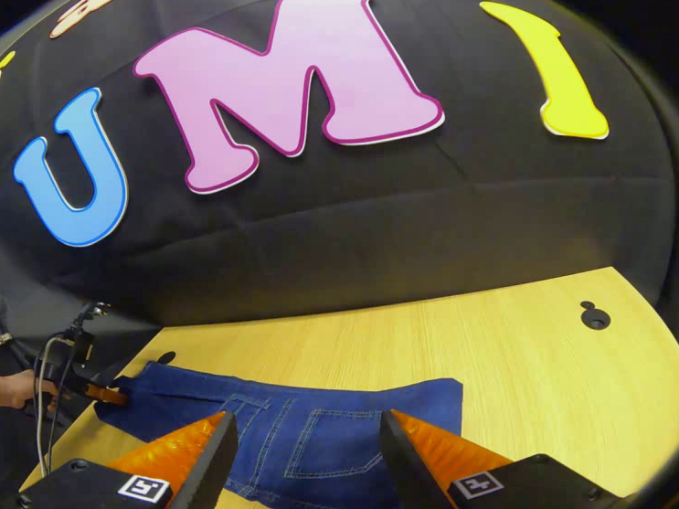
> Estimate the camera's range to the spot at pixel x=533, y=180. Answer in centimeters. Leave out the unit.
33.9
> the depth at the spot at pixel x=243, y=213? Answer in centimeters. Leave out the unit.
40.4
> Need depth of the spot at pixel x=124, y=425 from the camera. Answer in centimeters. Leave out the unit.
32.4
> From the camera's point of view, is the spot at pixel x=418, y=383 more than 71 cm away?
Nope
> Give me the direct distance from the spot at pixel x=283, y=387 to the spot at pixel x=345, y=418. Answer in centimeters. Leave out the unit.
11.5
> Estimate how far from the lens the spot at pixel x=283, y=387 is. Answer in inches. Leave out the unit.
14.4
